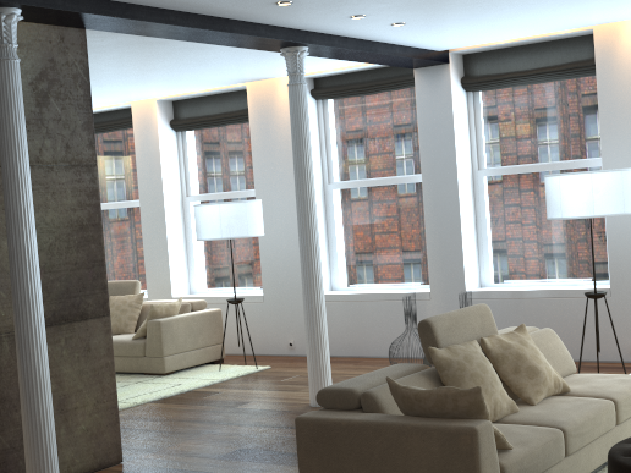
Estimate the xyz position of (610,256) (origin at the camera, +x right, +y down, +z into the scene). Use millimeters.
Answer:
(2650, 177, 9770)

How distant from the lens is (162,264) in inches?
505

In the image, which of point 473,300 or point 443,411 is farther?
point 473,300

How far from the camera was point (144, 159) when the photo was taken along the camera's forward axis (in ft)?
42.2

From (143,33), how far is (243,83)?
4.52 metres

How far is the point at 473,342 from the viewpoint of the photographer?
614cm

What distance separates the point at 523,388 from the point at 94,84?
245 inches

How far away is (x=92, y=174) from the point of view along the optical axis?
715cm

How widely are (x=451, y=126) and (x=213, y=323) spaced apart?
3303mm

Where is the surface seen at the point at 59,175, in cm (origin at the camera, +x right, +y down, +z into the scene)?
(-164, -39, 691)

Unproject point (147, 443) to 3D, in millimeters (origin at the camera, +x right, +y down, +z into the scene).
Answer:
(-1221, 1501, 7835)

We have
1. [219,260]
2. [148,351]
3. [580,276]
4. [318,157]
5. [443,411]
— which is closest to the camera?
[443,411]

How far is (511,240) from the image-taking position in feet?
35.0

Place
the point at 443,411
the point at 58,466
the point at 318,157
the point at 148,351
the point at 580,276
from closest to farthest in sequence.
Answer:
the point at 443,411 < the point at 58,466 < the point at 580,276 < the point at 148,351 < the point at 318,157

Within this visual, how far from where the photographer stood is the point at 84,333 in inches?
276

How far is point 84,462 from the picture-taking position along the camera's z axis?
6964 millimetres

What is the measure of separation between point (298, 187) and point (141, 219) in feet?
15.3

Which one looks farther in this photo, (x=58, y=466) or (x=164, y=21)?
(x=164, y=21)

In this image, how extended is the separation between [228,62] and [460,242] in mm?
2833

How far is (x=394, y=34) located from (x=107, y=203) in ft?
19.2

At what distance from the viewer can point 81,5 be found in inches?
258

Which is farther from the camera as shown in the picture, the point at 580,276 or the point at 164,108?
the point at 164,108

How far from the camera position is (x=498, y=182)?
421 inches
